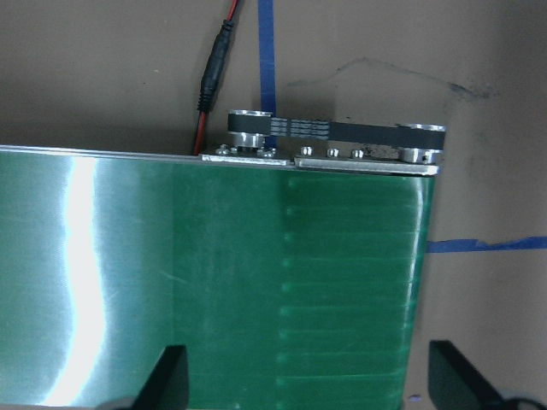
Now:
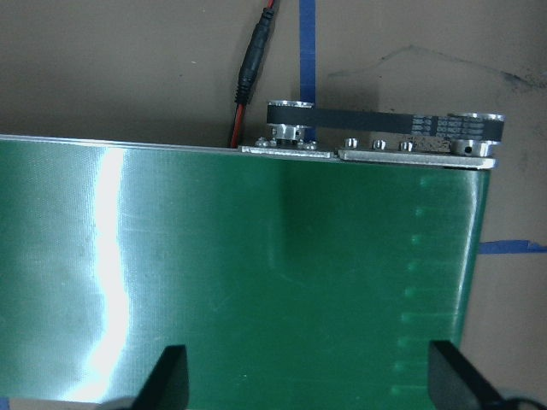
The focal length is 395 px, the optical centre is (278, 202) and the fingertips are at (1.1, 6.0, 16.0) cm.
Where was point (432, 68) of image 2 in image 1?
[384, 79]
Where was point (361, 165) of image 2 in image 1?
[315, 172]
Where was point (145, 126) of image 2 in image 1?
[109, 133]
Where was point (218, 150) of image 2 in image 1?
[181, 158]
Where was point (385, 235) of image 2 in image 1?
[340, 237]
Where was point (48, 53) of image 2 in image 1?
[8, 60]
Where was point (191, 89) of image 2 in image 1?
[154, 97]
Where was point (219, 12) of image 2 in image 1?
[180, 23]
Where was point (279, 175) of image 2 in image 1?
[238, 183]
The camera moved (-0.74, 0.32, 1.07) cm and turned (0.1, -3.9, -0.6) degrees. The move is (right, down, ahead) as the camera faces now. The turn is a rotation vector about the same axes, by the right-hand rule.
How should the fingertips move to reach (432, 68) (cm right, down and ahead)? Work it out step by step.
Same point in image 1: (384, 79)
Lens distortion: small
Corrected for the turn = (384, 79) rotated by (-0.1, 3.9, 0.6) degrees = (415, 78)
Shift in x = 415 − 432 = -17 px
Pixels from centre = 415 − 278 = 137 px
Depth = (focal length × move right − pixels from centre × move ahead) / shift = (395 × (-0.74) − 137 × 1.07) / (-17) = (-292.3 − 146.59) / (-17) = -438.89 / (-17) = 25.8 cm
Right of the camera = (x − centre x) × depth / focal length = (432 − 278) × 25.8 / 395 = 10.1 cm
Down from the camera = (y − centre y) × depth / focal length = (68 − 202) × 25.8 / 395 = -8.8 cm
Offset = (right, down, depth) − fingertips = (10.1, -8.8, 25.8) − (1.1, 6.0, 16.0) = (9.0, -14.8, 9.8) cm
Would closing now pinch that exact spot? no
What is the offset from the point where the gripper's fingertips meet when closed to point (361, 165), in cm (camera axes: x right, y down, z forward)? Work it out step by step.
Same point in image 1: (315, 172)
Lens distortion: small
Corrected for the turn = (315, 172) rotated by (-0.1, 3.9, 0.6) degrees = (343, 173)
Shift in x = 343 − 361 = -18 px
Pixels from centre = 343 − 278 = 65 px
Depth = (focal length × move right − pixels from centre × move ahead) / shift = (395 × (-0.74) − 65 × 1.07) / (-18) = (-292.3 − 69.55) / (-18) = -361.85 / (-18) = 20.1 cm
Right of the camera = (x − centre x) × depth / focal length = (361 − 278) × 20.1 / 395 = 4.2 cm
Down from the camera = (y − centre y) × depth / focal length = (165 − 202) × 20.1 / 395 = -1.9 cm
Offset = (right, down, depth) − fingertips = (4.2, -1.9, 20.1) − (1.1, 6.0, 16.0) = (3.1, -7.9, 4.1) cm
Would closing now pinch that exact spot? no
